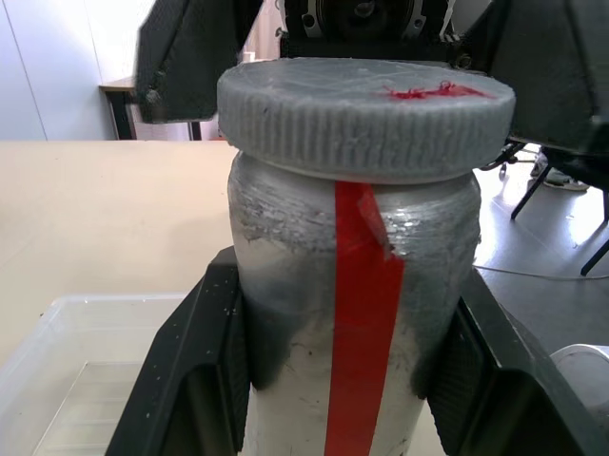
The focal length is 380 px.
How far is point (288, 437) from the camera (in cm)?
7.7
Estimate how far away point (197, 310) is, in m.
0.066
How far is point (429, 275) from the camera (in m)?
0.058
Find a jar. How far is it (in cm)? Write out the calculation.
Position in the image: (347, 324)
Opposite edges: (237, 257), (472, 257)
Apparent size = 472 − 237 = 235 px
Physical size ≈ 4.0 cm
Distance = focal length × physical size ÷ apparent size = 380 × 4.0 ÷ 235 = 6.5 cm
